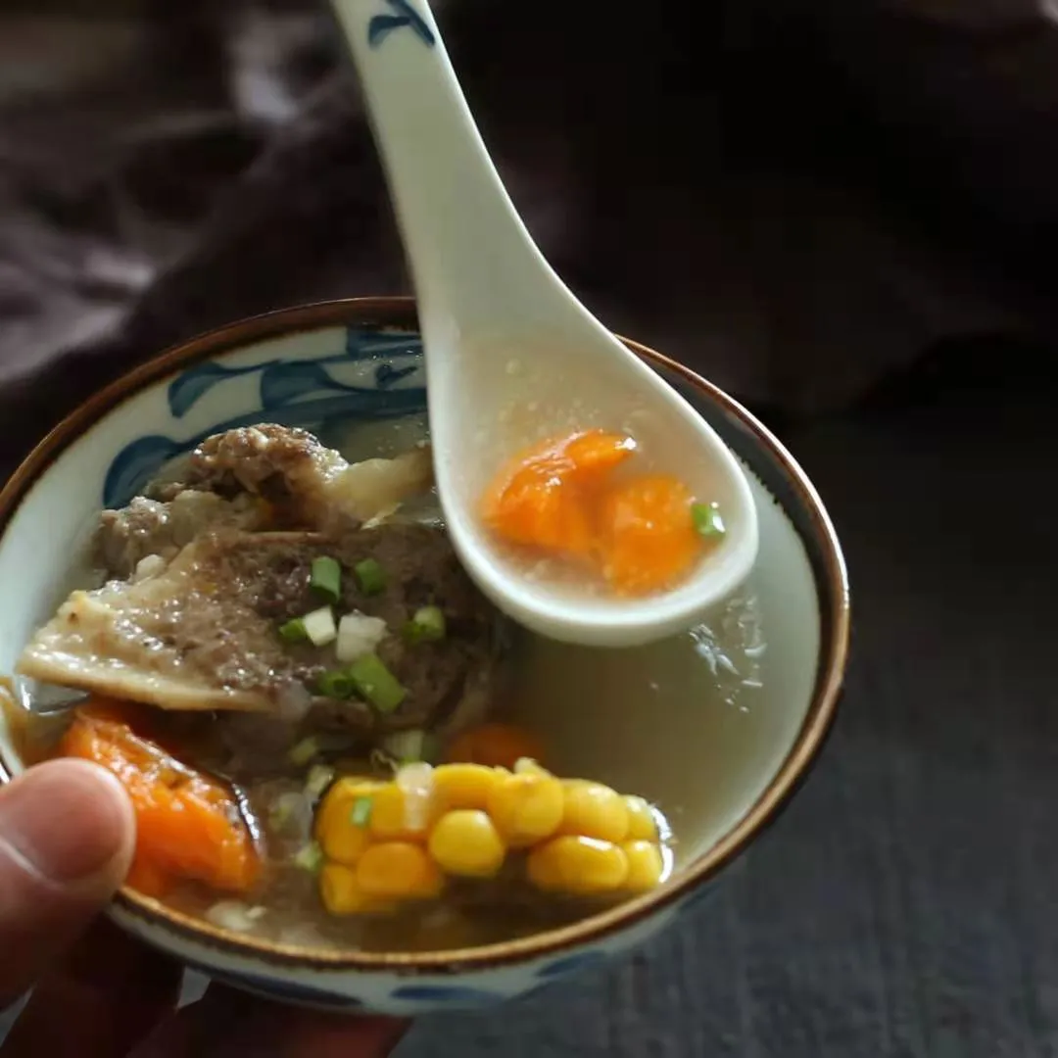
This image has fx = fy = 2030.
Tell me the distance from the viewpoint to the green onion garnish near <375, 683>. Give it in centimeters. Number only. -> 27.0
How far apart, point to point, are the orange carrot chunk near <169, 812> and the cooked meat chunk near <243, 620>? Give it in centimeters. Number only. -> 3.0
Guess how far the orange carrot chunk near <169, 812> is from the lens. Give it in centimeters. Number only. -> 25.8
